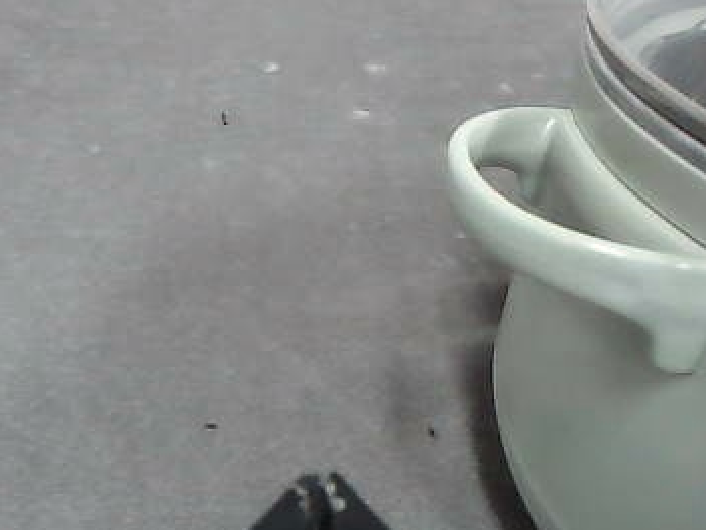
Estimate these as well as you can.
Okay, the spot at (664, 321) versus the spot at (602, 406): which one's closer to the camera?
The spot at (664, 321).
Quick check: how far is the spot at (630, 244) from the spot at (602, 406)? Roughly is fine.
About 44 mm.
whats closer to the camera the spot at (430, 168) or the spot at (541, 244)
The spot at (541, 244).
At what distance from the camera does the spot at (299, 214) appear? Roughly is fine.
About 422 mm.
